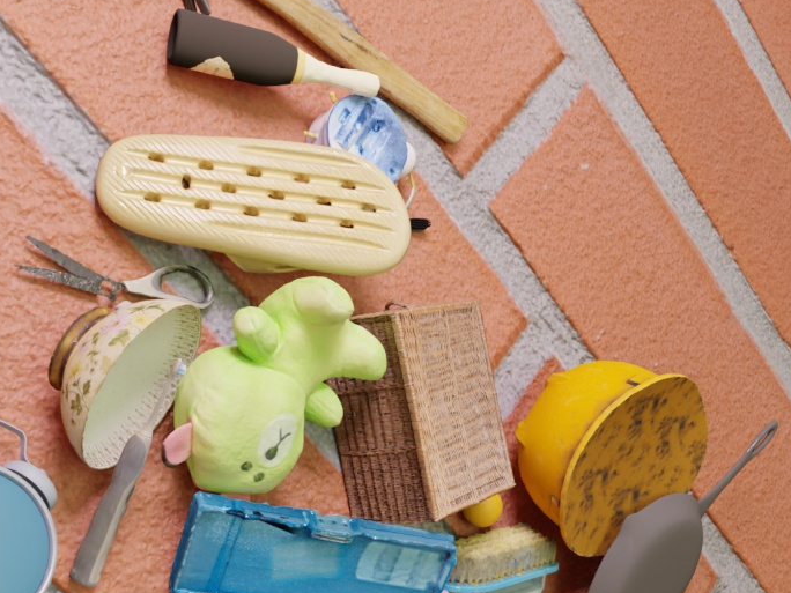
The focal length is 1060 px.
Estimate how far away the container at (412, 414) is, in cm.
96.0
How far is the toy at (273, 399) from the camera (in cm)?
86.0
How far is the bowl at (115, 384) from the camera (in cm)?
79.5
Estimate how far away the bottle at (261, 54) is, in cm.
91.3
